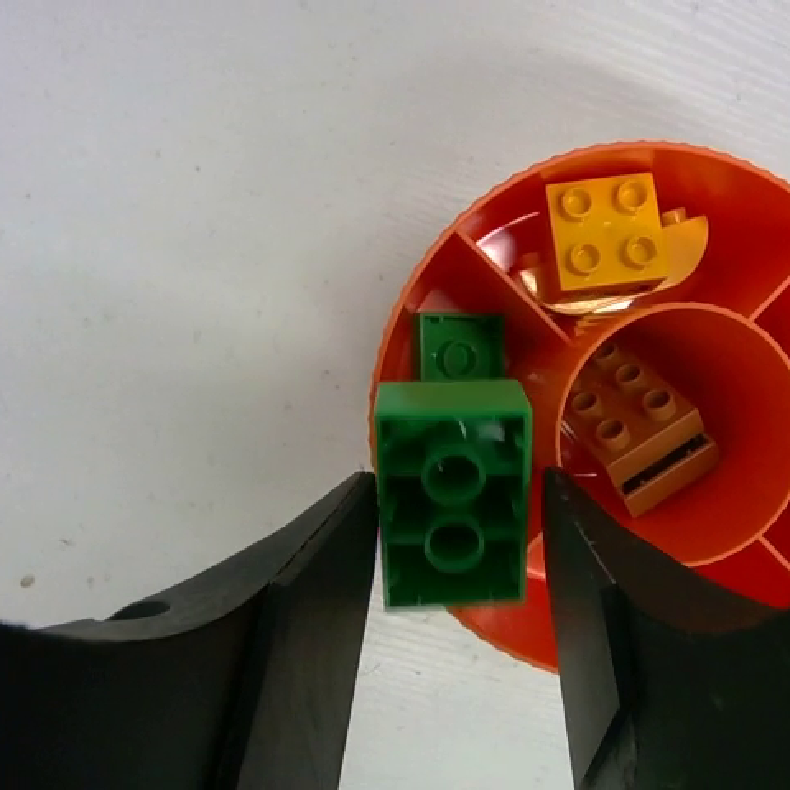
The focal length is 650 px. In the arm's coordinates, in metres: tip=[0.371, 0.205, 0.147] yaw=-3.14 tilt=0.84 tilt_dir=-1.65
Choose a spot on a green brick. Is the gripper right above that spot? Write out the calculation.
Green brick: at (451, 436)
Where the gripper would land: (459, 483)
Error right in the picture ≈ -0.002 m
Error up in the picture ≈ 0.012 m
Picture right, in the arm's axes = (cos(yaw), sin(yaw)) = (cos(-3.14), sin(-3.14)) = (-1.000, -0.002)
Picture up, in the arm's axes = (-sin(yaw), cos(yaw)) = (0.002, -1.000)
Move = error right × picture right + error up × picture up = -0.002 × (-1.000, -0.002) + 0.012 × (0.002, -1.000) = (0.002, -0.012) m
Target = tip + move = (0.371, 0.205) + (0.002, -0.012) = (0.373, 0.193) m
Length of the move = √(0.002² + (-0.012)²) = 0.012 m
Lined up (within 0.02 m)? 0.012 < 0.02, so yes
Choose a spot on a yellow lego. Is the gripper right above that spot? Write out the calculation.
Yellow lego: at (608, 242)
Where the gripper would land: (459, 483)
Error right in the picture ≈ 0.044 m
Error up in the picture ≈ 0.061 m
Picture right, in the arm's axes = (cos(yaw), sin(yaw)) = (cos(-3.14), sin(-3.14)) = (-1.000, -0.002)
Picture up, in the arm's axes = (-sin(yaw), cos(yaw)) = (0.002, -1.000)
Move = error right × picture right + error up × picture up = 0.044 × (-1.000, -0.002) + 0.061 × (0.002, -1.000) = (-0.044, -0.061) m
Target = tip + move = (0.371, 0.205) + (-0.044, -0.061) = (0.327, 0.144) m
Length of the move = √((-0.044)² + (-0.061)²) = 0.075 m
Lined up (within 0.02 m)? 0.075 ≥ 0.02, so no
